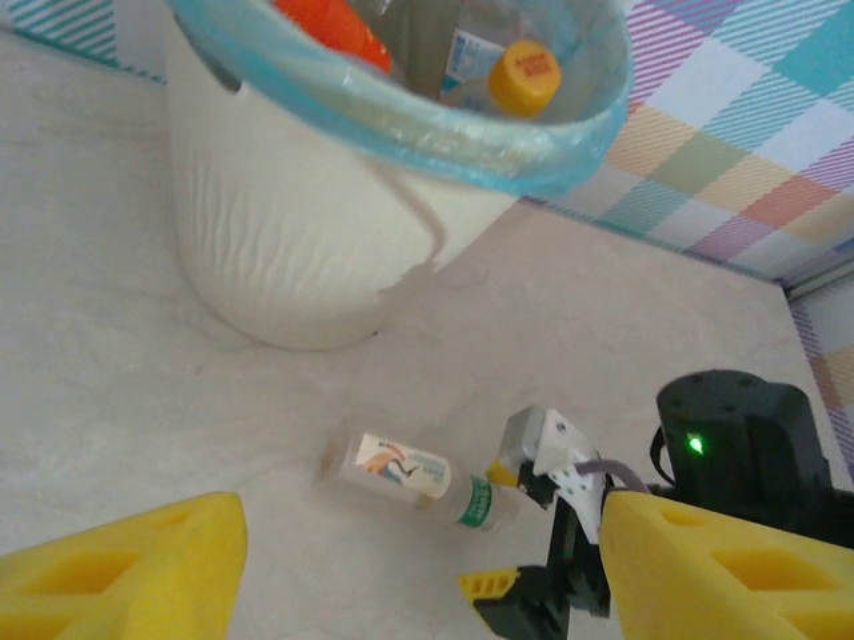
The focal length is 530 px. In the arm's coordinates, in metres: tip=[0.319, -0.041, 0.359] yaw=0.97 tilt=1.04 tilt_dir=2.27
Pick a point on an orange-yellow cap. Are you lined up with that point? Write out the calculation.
Orange-yellow cap: pixel (523, 80)
Where the gripper would land if lowered straight down: (215, 598)
Error right in the picture ≈ 0.062 m
Error up in the picture ≈ 0.194 m
Picture right, in the arm's axes = (cos(yaw), sin(yaw)) = (cos(0.97), sin(0.97)) = (0.565, 0.825)
Picture up, in the arm's axes = (-sin(yaw), cos(yaw)) = (-0.825, 0.565)
Move = error right × picture right + error up × picture up = 0.062 × (0.565, 0.825) + 0.194 × (-0.825, 0.565) = (-0.125, 0.161) m
New position = tip + move = (0.319, -0.041) + (-0.125, 0.161) = (0.194, 0.120) m
Distance to move = √((-0.125)² + 0.161²) = 0.204 m
Lined up (within 0.02 m)? 0.204 ≥ 0.02, so no
